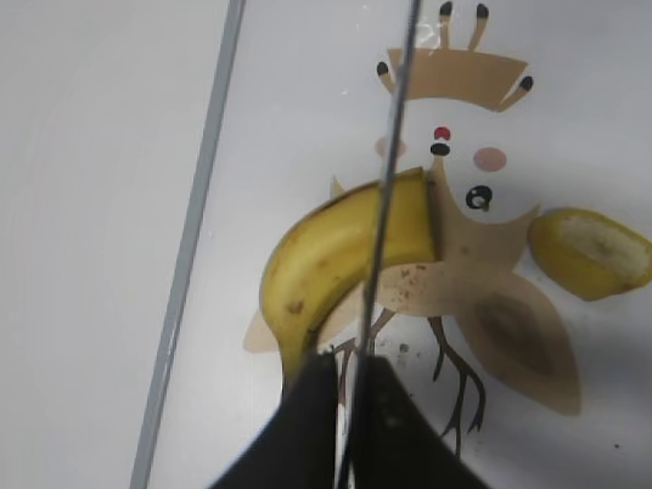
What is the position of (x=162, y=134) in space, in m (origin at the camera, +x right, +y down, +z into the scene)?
(-0.078, -0.053, 0.288)

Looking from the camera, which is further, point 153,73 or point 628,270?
point 153,73

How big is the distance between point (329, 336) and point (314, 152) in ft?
0.27

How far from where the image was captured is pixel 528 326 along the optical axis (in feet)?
0.80

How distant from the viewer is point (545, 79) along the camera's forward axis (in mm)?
256

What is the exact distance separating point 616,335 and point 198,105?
0.21m

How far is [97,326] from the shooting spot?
283 millimetres

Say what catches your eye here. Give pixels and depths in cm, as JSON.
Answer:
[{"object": "chunk", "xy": [594, 252], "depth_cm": 22.3}, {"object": "banana", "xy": [332, 254], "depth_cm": 23.4}]

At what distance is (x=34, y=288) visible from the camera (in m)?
0.29

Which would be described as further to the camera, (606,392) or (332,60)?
(332,60)

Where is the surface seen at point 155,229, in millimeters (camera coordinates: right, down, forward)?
(-80, -7, 283)

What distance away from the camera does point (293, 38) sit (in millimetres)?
278

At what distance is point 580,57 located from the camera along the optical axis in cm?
25.5

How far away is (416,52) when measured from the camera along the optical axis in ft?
0.88

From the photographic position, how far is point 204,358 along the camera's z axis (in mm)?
268

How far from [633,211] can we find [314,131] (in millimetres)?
139

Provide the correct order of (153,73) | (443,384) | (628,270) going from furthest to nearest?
(153,73) > (628,270) > (443,384)

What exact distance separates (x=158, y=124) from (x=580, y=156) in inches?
7.56
